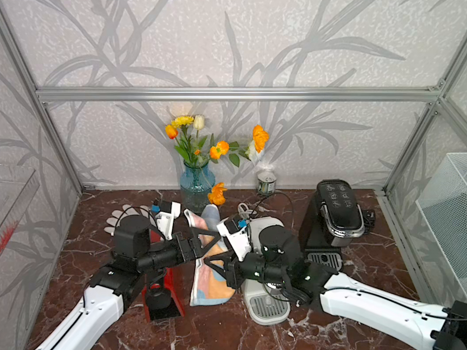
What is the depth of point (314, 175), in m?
1.242
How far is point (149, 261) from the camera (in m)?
0.662
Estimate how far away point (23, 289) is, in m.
0.938
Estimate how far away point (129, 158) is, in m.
1.173
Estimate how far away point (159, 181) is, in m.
1.258
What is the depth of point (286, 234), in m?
0.601
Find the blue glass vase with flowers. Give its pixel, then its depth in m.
(198, 190), 1.078 m
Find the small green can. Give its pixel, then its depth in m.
(266, 182), 1.180 m
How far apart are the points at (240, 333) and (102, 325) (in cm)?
45.7
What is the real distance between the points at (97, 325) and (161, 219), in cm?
27.0
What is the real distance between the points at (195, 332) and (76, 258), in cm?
45.9
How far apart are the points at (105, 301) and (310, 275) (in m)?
0.367
